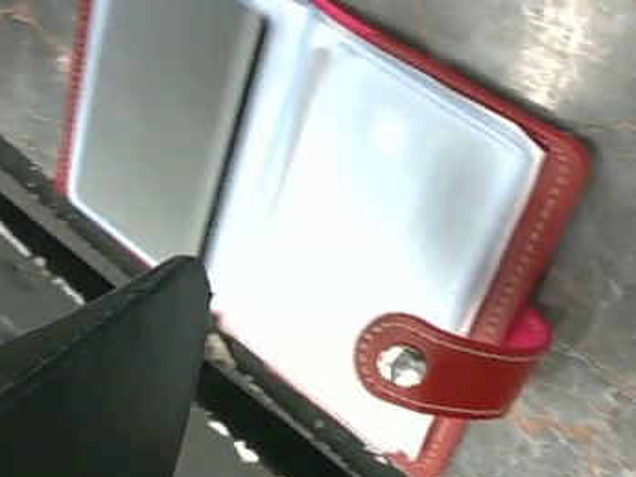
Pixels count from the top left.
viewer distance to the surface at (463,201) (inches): 6.9
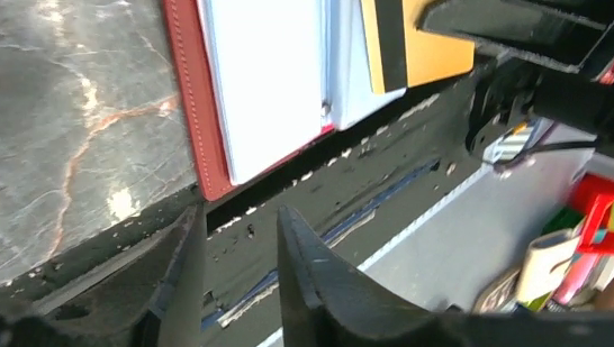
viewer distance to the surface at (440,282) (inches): 21.3
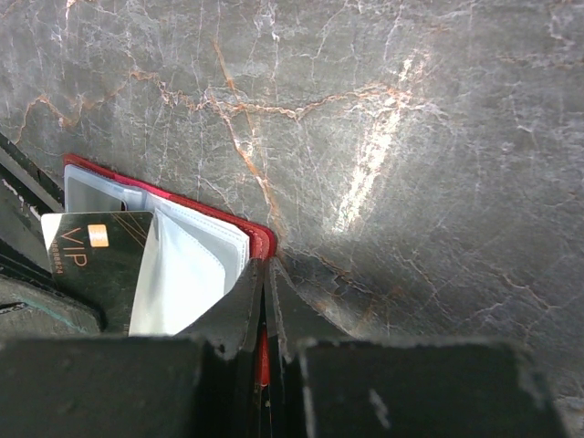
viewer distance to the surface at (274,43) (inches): 5.3
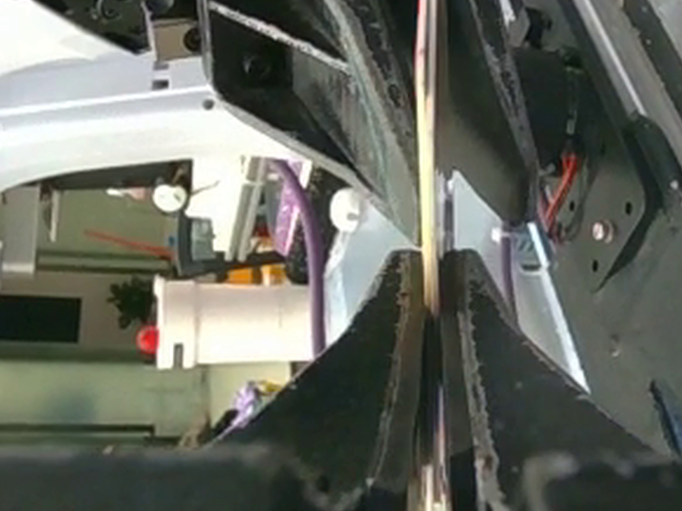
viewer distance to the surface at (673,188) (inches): 17.0
